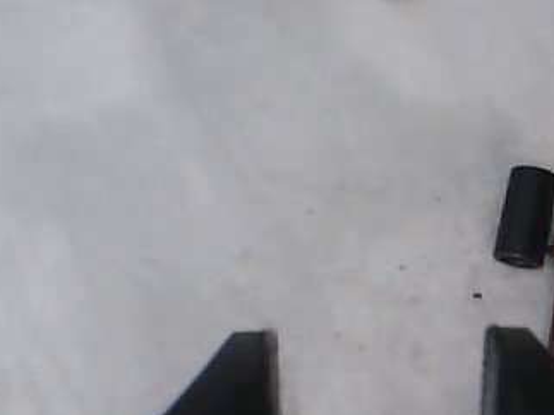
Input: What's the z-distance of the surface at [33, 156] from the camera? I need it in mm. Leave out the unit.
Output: 305
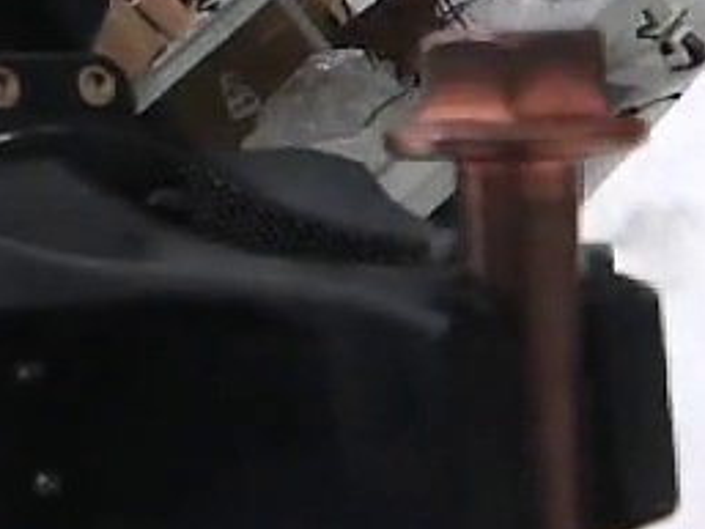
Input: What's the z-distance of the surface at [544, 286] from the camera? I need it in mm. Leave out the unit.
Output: 103
